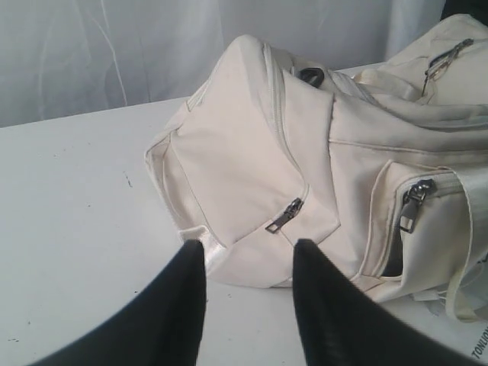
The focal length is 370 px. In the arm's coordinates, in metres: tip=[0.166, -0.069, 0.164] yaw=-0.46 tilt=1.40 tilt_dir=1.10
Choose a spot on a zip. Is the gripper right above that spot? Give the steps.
Zip: pixel (414, 192)
Where the gripper would land: below the picture
Offset right in the picture ≈ 0.107 m
Offset up in the picture ≈ 0.106 m
Picture right, in the arm's axes = (cos(yaw), sin(yaw)) = (cos(-0.46), sin(-0.46)) = (0.896, -0.444)
Picture up, in the arm's axes = (-sin(yaw), cos(yaw)) = (0.444, 0.896)
Move = offset right × picture right + offset up × picture up = 0.107 × (0.896, -0.444) + 0.106 × (0.444, 0.896) = (0.143, 0.047) m
Target = tip + move = (0.166, -0.069) + (0.143, 0.047) = (0.309, -0.022) m
Length of the move = √(0.143² + 0.047²) = 0.151 m
Lined up (within 0.02 m)? 0.151 ≥ 0.02, so no
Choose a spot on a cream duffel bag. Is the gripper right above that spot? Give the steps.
Cream duffel bag: pixel (367, 167)
Where the gripper would land: below the picture
Offset right in the picture ≈ 0.083 m
Offset up in the picture ≈ 0.128 m
Picture right, in the arm's axes = (cos(yaw), sin(yaw)) = (cos(-0.46), sin(-0.46)) = (0.896, -0.444)
Picture up, in the arm's axes = (-sin(yaw), cos(yaw)) = (0.444, 0.896)
Move = offset right × picture right + offset up × picture up = 0.083 × (0.896, -0.444) + 0.128 × (0.444, 0.896) = (0.131, 0.078) m
Target = tip + move = (0.166, -0.069) + (0.131, 0.078) = (0.297, 0.009) m
Length of the move = √(0.131² + 0.078²) = 0.152 m
Lined up (within 0.02 m)? 0.152 ≥ 0.02, so no
